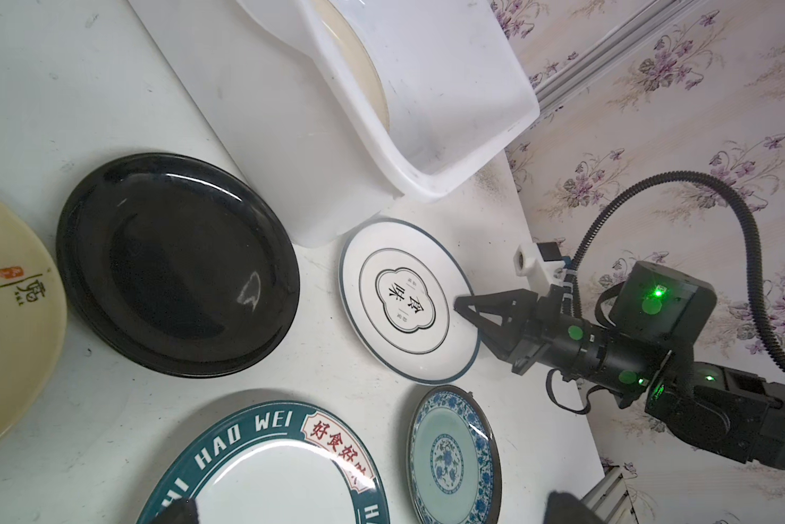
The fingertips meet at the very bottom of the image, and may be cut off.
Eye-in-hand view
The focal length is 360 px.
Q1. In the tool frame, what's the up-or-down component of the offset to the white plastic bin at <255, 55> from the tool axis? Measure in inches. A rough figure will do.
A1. 5 inches up.

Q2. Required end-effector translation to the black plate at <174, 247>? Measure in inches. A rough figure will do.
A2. 5 inches to the left; 1 inch up; 7 inches forward.

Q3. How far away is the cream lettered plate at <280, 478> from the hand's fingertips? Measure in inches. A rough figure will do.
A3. 7 inches.

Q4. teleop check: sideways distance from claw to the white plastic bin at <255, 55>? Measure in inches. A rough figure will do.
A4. 3 inches to the left.

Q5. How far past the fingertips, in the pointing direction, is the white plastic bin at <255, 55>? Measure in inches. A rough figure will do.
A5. 8 inches.

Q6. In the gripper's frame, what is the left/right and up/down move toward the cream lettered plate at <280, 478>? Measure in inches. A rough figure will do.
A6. To center the cream lettered plate at <280, 478> on the tool axis, the gripper moves 3 inches to the left and 5 inches down.

